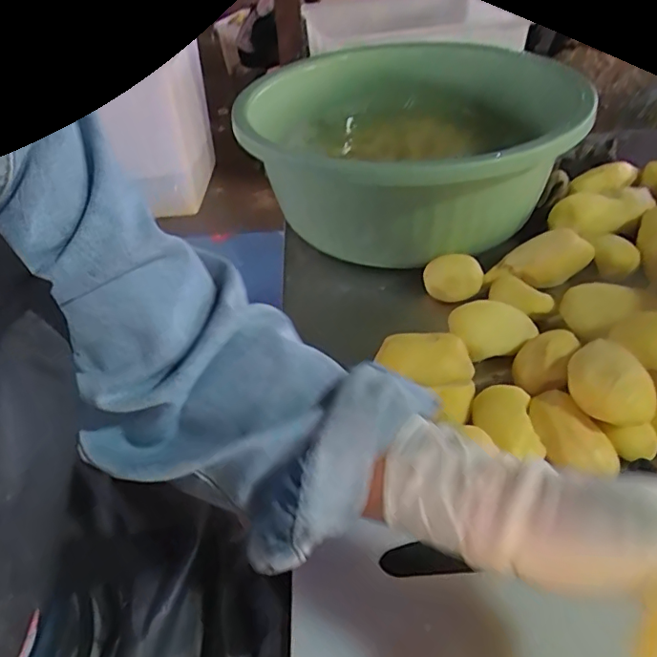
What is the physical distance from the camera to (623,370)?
0.425m

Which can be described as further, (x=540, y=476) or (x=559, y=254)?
(x=559, y=254)

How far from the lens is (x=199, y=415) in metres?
0.315

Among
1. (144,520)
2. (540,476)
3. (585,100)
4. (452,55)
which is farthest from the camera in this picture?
(452,55)

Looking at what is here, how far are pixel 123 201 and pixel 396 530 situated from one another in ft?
0.935

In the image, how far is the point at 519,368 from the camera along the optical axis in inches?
19.92

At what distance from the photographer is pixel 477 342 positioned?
1.750 ft

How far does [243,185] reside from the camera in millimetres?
2451

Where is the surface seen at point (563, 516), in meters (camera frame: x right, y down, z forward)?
(0.103, 0.082, 0.239)

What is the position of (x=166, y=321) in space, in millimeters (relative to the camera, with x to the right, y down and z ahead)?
(-86, -4, 288)

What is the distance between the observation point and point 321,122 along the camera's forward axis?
78.0cm

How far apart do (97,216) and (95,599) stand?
246 millimetres

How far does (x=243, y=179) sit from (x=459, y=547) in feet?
7.851

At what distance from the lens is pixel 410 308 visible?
0.614m

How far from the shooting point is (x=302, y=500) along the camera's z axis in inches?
10.85

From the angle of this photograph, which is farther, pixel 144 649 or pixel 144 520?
pixel 144 520

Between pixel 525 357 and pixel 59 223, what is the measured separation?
1.344ft

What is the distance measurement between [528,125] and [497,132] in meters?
0.064

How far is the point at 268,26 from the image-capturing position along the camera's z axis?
8.212 ft

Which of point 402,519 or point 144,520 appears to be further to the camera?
point 144,520

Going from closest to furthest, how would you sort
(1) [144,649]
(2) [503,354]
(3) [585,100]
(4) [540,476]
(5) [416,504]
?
(4) [540,476] → (5) [416,504] → (1) [144,649] → (2) [503,354] → (3) [585,100]

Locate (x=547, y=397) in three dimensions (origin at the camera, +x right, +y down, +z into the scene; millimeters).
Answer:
(183, 58, 452)

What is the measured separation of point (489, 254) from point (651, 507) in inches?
17.58
